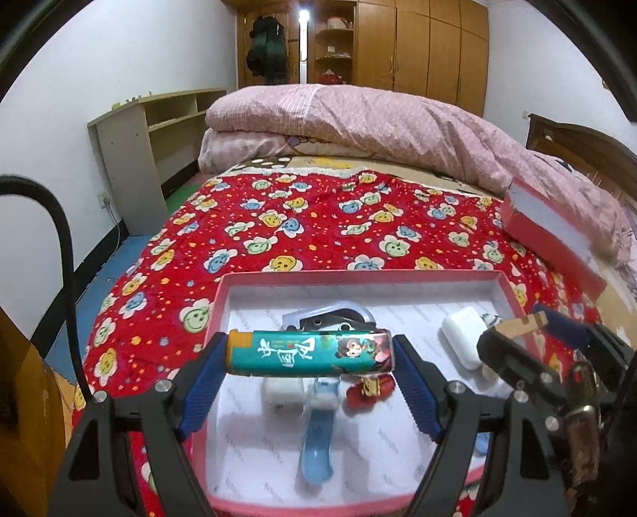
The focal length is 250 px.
**Estimate the real-world distance between the red flower-print quilt at 279,223 and the spot at pixel 421,221. I need it in cm. Tell me briefly.**
Just about 21.3cm.

**Range to the red flower-print quilt at 279,223 (cm)? Tell me briefly.**
31.8cm, roughly.

**Which has the larger depth value, the spot at pixel 246,237 or the spot at pixel 110,374? Tell me briefly.**
The spot at pixel 246,237 is more distant.

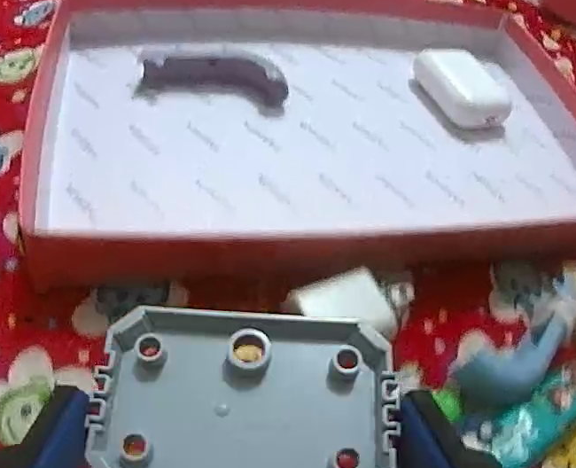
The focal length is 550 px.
**Estimate the real-world distance between the spot at pixel 154,277 and the spot at pixel 21,206. I need it in cm. Tell me briefly.**
Just about 5.2cm.

**Range to the spot at pixel 21,206 (cm)? Tell me briefly.**
15.9cm, roughly.

**Which has the larger depth value, the spot at pixel 268,198 or the white rounded case at 466,87? Tell me briefly.**
The white rounded case at 466,87 is more distant.

